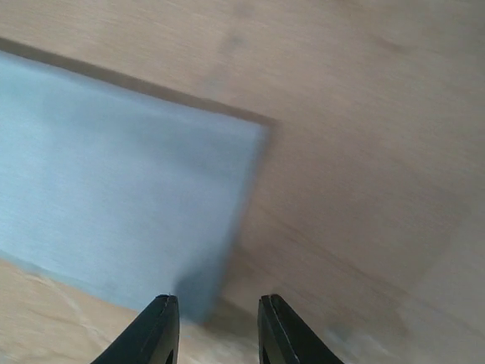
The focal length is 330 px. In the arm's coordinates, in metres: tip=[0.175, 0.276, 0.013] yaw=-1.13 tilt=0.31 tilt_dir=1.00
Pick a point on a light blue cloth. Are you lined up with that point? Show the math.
Light blue cloth: pixel (108, 188)
Where the gripper would land: (222, 303)
Offset right in the image ≈ -0.035 m
Offset up in the image ≈ 0.035 m
Image right, in the arm's axes = (cos(yaw), sin(yaw)) = (cos(-1.13), sin(-1.13)) = (0.427, -0.904)
Image up, in the arm's axes = (-sin(yaw), cos(yaw)) = (0.904, 0.427)
Move = offset right × image right + offset up × image up = -0.035 × (0.427, -0.904) + 0.035 × (0.904, 0.427) = (0.017, 0.047) m
Goal = tip + move = (0.175, 0.276) + (0.017, 0.047) = (0.192, 0.323) m
Distance to move = √(0.017² + 0.047²) = 0.050 m
Lined up (within 0.02 m)? 0.050 ≥ 0.02, so no
